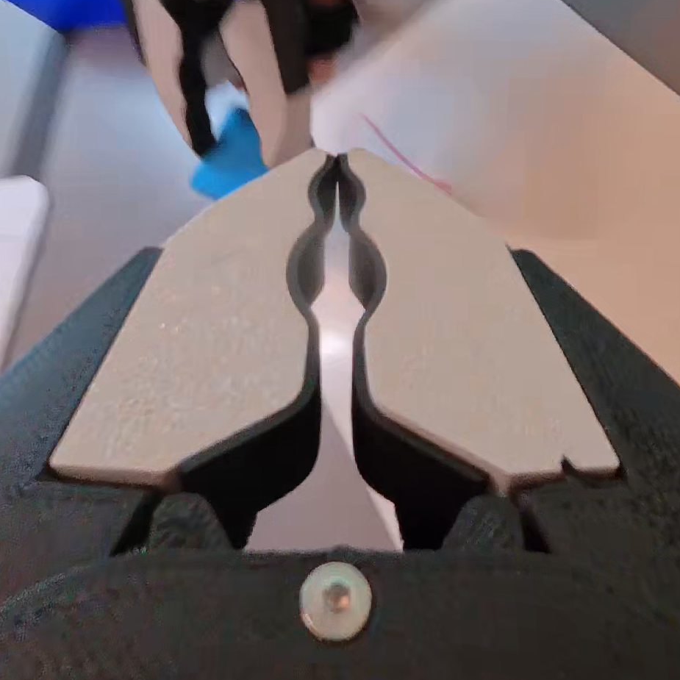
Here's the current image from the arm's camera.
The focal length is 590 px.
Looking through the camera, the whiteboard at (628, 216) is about 11 in away.
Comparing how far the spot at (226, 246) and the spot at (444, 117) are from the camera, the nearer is the spot at (226, 246).
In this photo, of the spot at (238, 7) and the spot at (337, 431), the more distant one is the spot at (337, 431).
